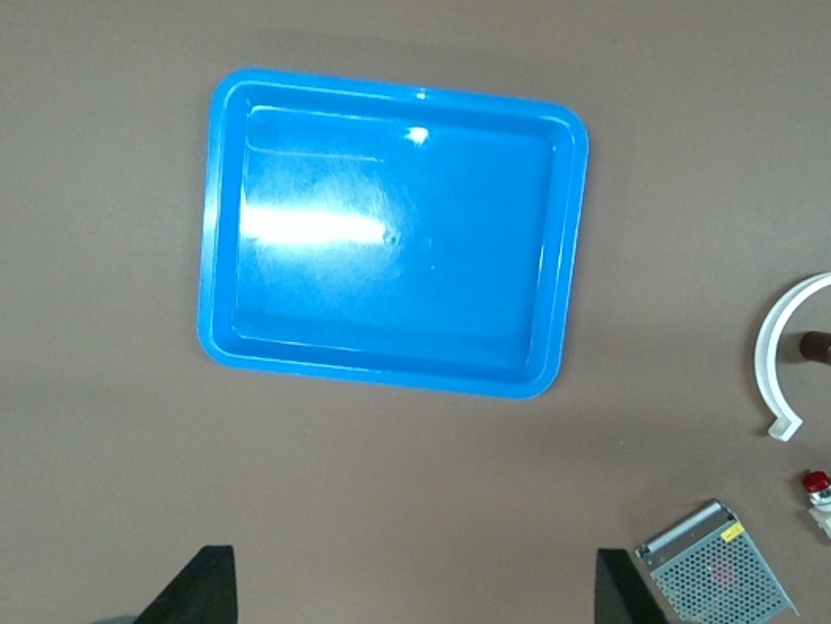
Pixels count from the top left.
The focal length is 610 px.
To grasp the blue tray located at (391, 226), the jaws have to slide left.
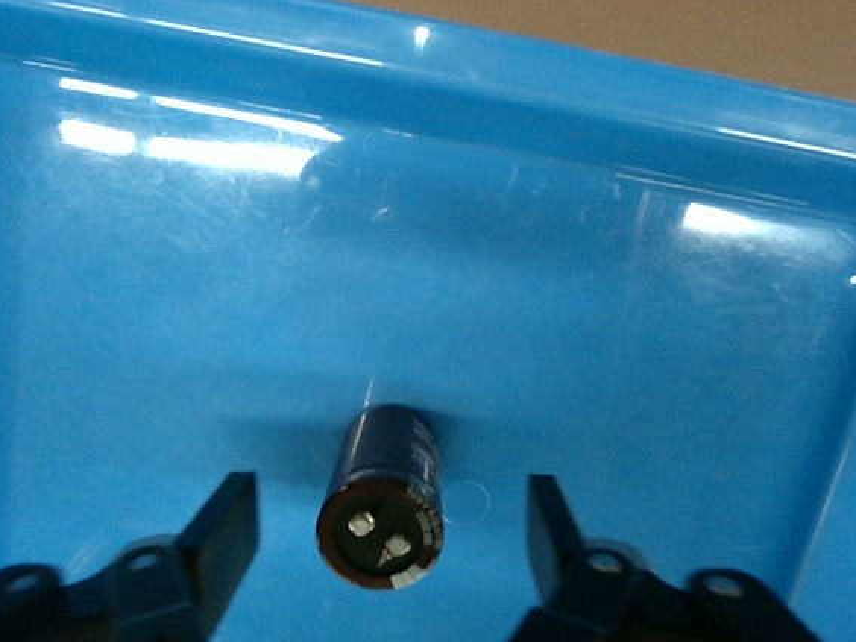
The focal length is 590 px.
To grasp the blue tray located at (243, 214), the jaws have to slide left.
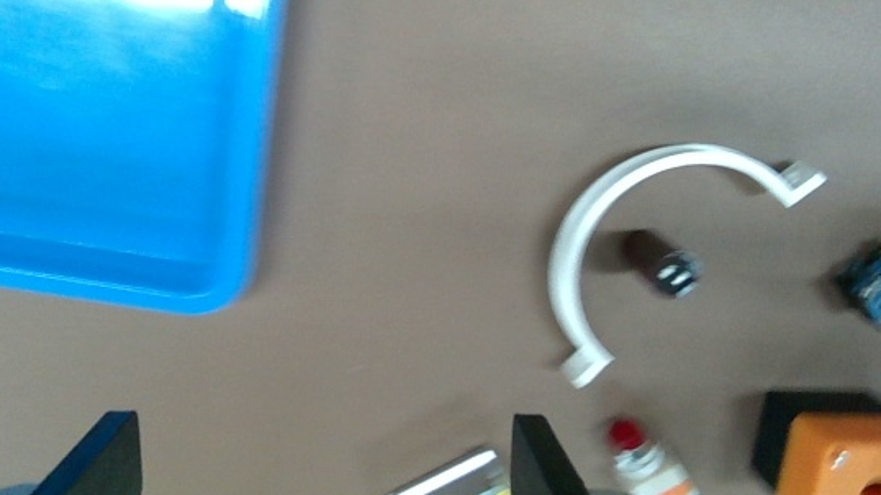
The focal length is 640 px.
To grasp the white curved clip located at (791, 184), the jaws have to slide right.
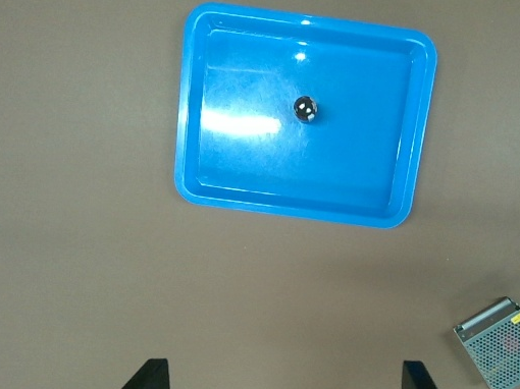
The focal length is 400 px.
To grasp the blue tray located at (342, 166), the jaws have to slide right.
